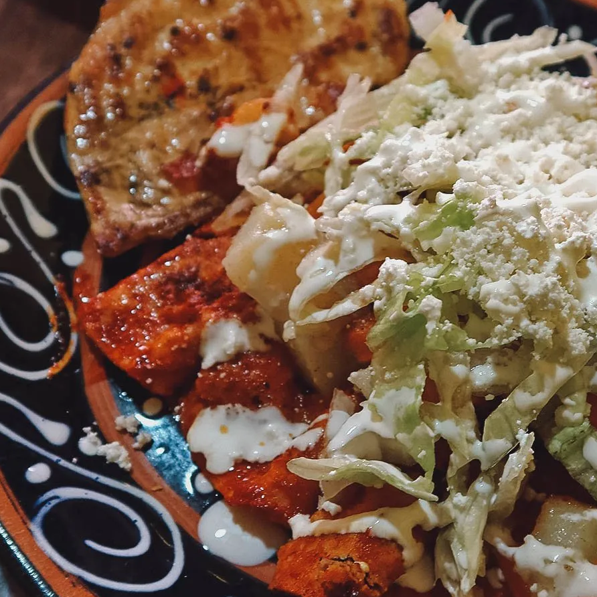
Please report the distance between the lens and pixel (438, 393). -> 285 millimeters
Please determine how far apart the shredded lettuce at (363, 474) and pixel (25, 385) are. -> 110 millimeters
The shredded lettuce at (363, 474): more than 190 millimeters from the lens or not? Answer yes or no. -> yes
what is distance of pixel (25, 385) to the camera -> 307 millimeters
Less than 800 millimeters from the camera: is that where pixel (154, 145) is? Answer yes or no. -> yes
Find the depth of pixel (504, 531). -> 279 millimeters
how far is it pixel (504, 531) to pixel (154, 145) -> 182 millimeters
